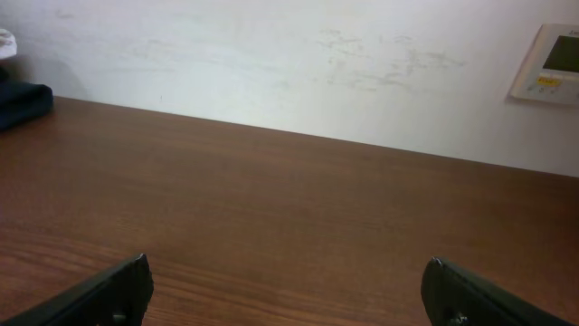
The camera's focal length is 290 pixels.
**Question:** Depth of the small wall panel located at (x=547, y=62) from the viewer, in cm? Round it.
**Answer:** around 51 cm

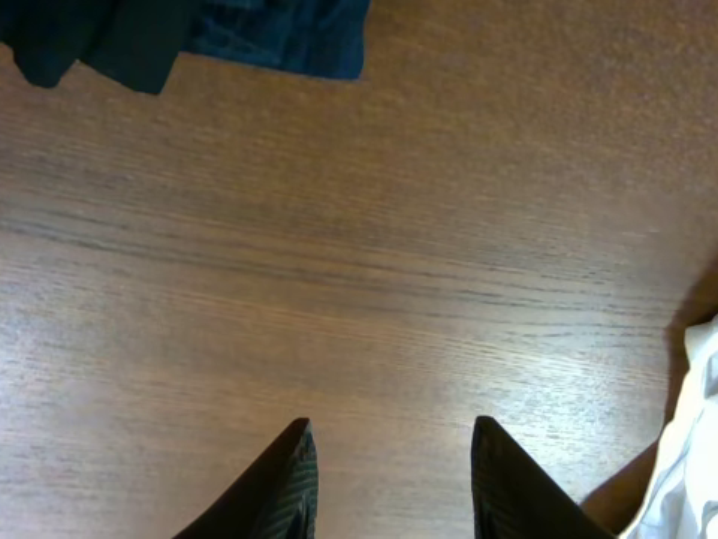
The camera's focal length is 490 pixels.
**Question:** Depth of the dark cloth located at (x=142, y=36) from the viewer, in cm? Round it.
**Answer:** around 15 cm

